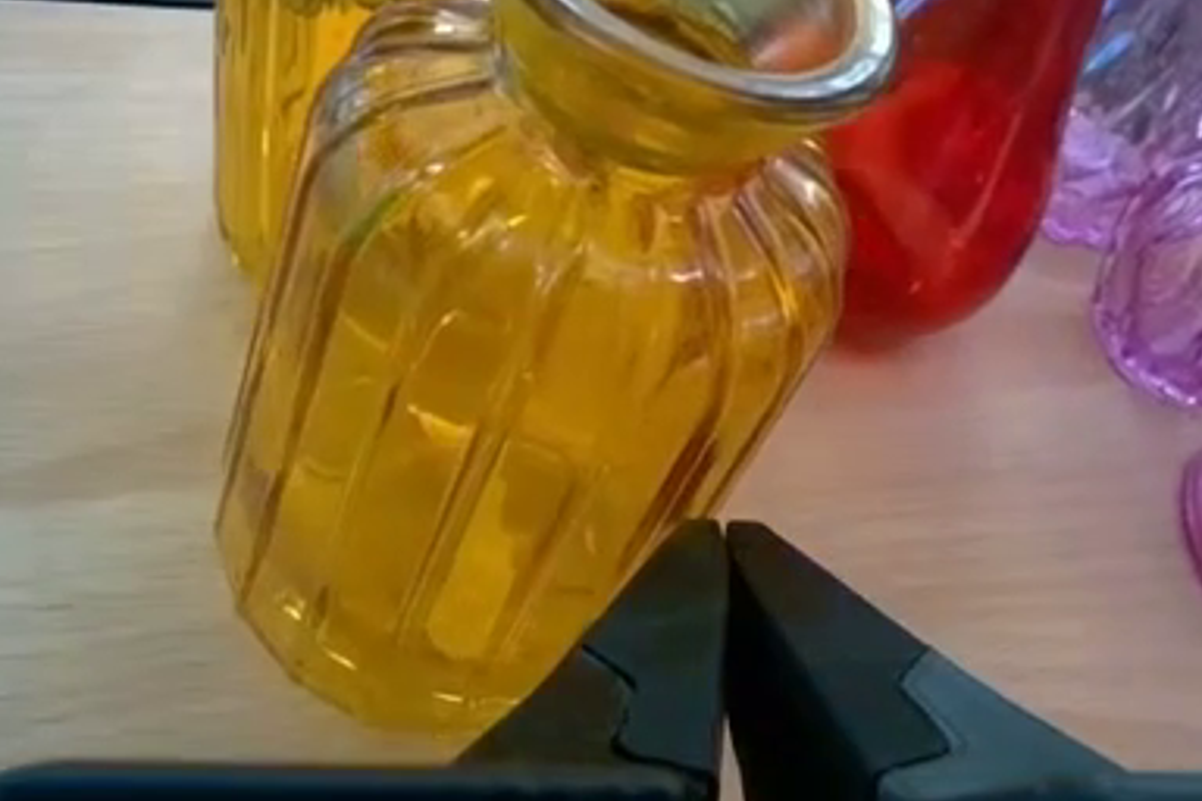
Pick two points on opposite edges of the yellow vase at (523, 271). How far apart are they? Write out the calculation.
Physical span ≈ 5.7 cm
Opposite edges: (307, 128), (766, 433)
Apparent span = √((766 − 307)² + (433 − 128)²) = 551 px
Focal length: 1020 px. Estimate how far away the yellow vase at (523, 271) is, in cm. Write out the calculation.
Depth = focal length × physical span ÷ apparent span = 1020 × 5.7 ÷ 551 = 10.6 cm
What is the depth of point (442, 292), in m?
0.095
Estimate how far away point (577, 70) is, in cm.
8.3
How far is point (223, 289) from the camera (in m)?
0.176
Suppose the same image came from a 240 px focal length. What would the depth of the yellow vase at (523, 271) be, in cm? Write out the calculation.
Depth = focal length × physical span ÷ apparent span = 240 × 5.7 ÷ 551 = 2.5 cm
